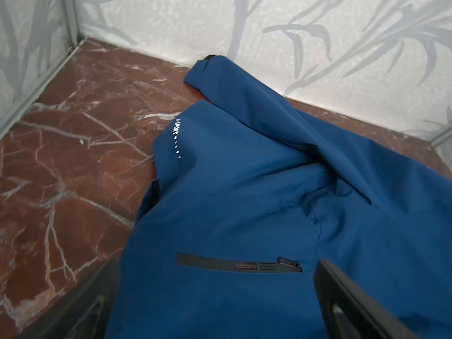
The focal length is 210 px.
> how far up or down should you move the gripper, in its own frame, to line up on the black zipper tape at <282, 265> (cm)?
The up/down offset of the black zipper tape at <282, 265> from the tool axis, in the gripper's frame, is 17.8 cm down.
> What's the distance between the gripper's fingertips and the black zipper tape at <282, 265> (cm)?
The fingertips are 24.3 cm from the black zipper tape at <282, 265>.
